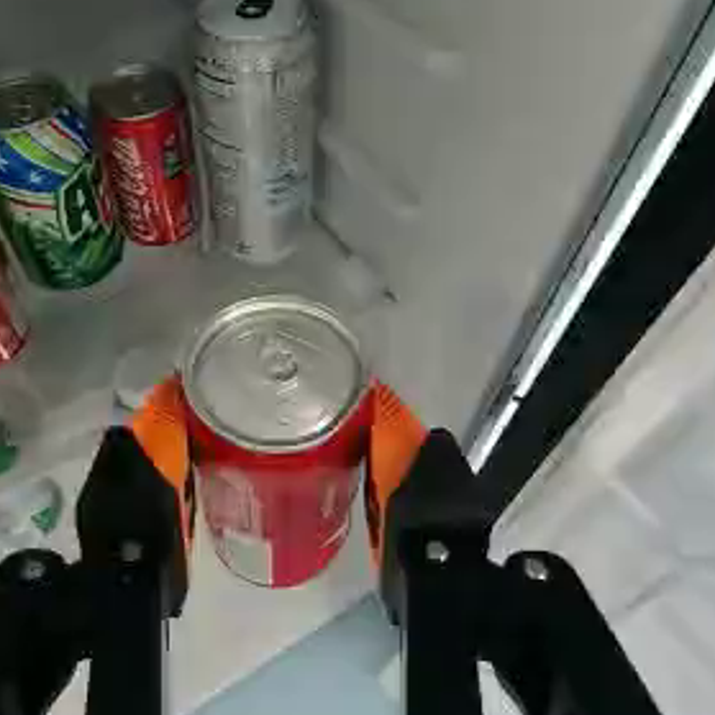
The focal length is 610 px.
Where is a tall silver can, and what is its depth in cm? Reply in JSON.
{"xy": [252, 44], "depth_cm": 29.0}
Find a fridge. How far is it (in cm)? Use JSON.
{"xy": [698, 108], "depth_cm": 18.6}
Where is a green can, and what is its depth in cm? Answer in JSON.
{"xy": [26, 134], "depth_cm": 30.1}
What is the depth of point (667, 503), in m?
0.180
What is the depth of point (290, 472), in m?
0.158
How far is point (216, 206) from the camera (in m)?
0.375
